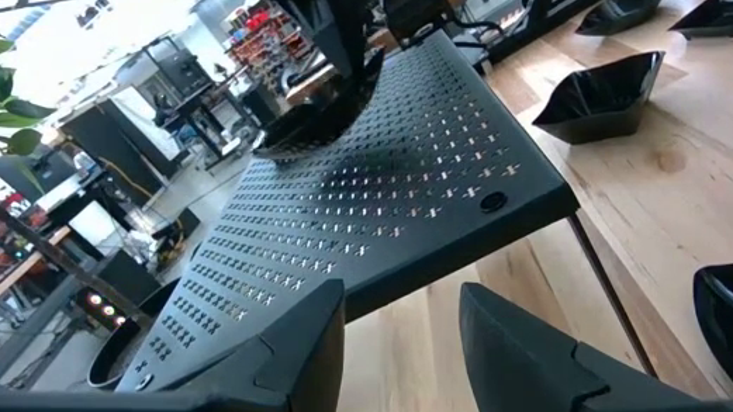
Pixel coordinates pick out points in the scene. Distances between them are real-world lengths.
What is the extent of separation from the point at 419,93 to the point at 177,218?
531.1 centimetres

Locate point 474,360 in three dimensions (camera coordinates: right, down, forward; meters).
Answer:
(0.023, 0.032, 0.094)

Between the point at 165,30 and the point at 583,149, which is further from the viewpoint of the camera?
the point at 165,30

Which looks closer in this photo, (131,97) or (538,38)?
(538,38)

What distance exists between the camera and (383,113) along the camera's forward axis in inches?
12.45

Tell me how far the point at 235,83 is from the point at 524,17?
4.890 meters

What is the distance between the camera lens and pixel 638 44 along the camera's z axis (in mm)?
493

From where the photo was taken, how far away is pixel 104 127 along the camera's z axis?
472.3 cm

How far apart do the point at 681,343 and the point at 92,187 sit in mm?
5322

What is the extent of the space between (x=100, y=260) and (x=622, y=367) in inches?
173.36

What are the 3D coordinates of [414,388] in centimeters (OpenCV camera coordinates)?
(3.2, 12.4, 30.2)

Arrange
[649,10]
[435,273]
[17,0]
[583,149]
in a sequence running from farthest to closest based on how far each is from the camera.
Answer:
1. [17,0]
2. [649,10]
3. [583,149]
4. [435,273]

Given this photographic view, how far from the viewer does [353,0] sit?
1.040ft

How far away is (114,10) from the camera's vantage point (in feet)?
14.681

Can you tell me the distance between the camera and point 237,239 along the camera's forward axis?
28.4 cm

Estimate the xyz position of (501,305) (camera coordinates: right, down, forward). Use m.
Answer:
(0.027, 0.020, 0.090)

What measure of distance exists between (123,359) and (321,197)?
281 millimetres

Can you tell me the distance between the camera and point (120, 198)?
15.677 ft

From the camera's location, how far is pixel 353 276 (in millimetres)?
178

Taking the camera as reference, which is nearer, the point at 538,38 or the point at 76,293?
the point at 538,38

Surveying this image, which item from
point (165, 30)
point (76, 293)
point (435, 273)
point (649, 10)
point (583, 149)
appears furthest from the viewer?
point (165, 30)

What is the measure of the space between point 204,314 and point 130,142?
524.9 centimetres

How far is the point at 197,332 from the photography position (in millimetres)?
218
